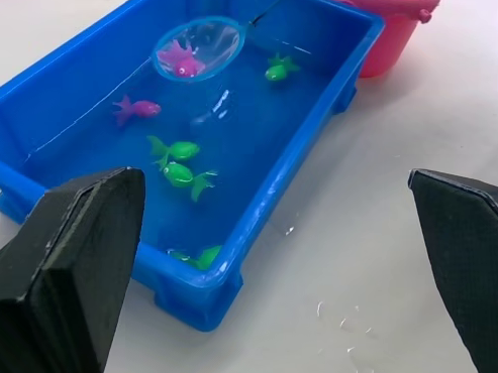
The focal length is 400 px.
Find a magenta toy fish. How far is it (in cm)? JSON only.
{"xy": [145, 109], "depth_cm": 32.5}
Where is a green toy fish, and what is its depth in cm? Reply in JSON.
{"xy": [282, 67], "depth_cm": 37.8}
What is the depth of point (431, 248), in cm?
9.1
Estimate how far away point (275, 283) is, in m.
0.274
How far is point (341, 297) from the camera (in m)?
0.273
